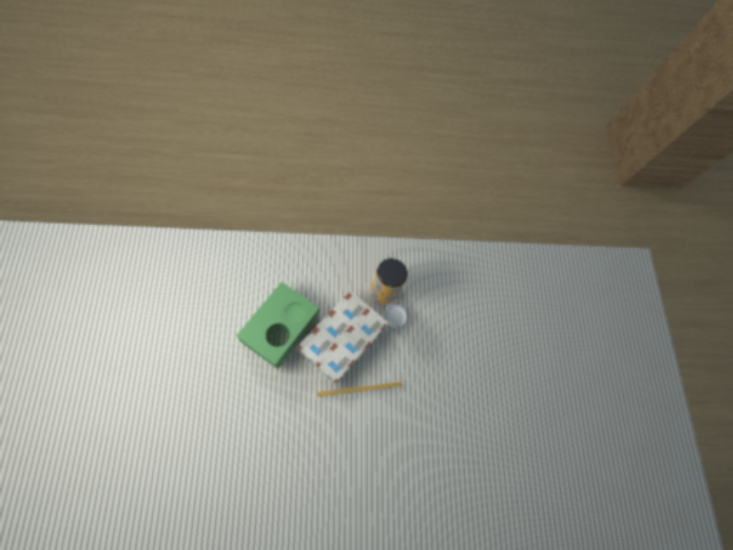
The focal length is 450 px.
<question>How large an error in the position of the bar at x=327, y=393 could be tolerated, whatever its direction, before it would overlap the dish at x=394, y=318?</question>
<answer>4.6 in</answer>
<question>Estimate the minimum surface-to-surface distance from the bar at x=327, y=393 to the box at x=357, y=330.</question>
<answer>0.4 in</answer>
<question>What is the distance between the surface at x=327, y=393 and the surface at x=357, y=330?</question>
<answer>5.7 in</answer>
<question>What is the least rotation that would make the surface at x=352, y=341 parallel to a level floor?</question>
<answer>0 degrees</answer>
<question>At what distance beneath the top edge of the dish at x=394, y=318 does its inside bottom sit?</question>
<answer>0.4 in</answer>
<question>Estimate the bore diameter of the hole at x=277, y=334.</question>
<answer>2.0 in</answer>
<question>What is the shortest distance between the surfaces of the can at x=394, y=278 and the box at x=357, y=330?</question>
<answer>1.3 in</answer>
